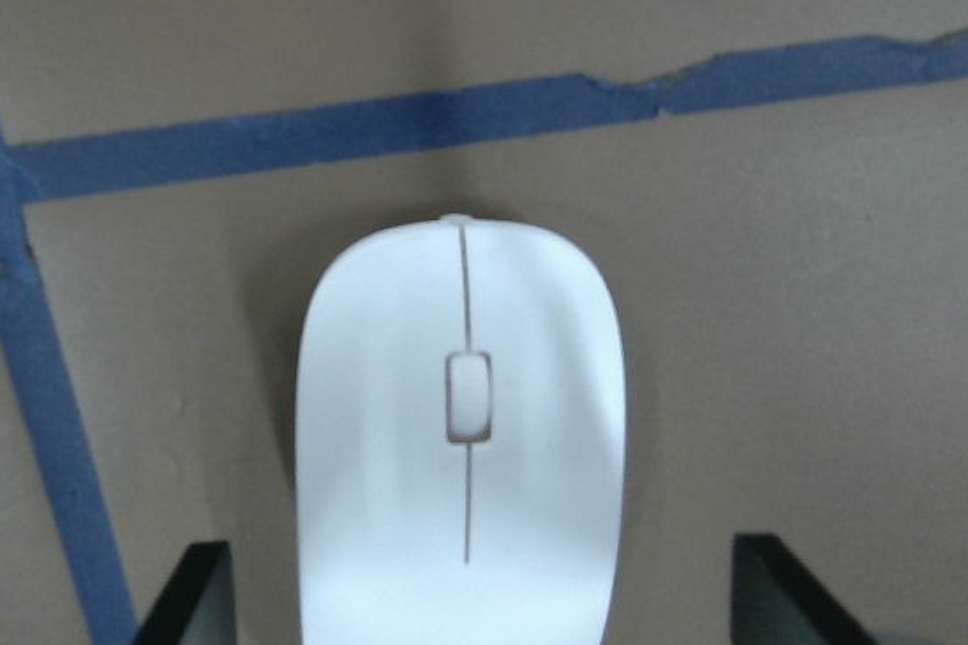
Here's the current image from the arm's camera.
### Sideways, where's the mouse @ (461, 383) compared to the fingertips in millimeters? Positive means right.
-4

### What's the vertical misalignment between the gripper heading and the mouse @ (461, 383), seen in the wrist cam in millimeters? Positive means up.
40

